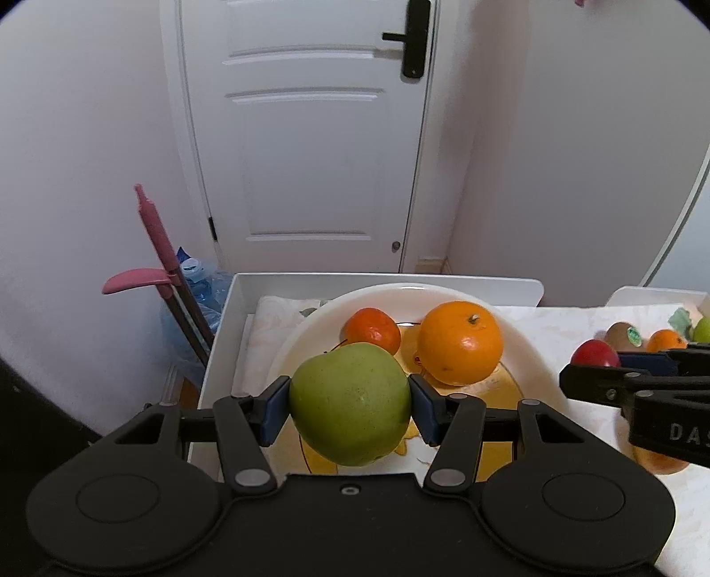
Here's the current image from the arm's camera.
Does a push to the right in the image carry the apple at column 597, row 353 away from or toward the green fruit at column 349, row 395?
away from

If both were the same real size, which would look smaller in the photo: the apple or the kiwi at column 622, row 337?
the kiwi

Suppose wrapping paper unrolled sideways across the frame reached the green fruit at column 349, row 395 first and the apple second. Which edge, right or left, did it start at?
left

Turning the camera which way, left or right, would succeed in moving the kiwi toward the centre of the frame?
right

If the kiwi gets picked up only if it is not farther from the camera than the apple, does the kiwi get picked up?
no

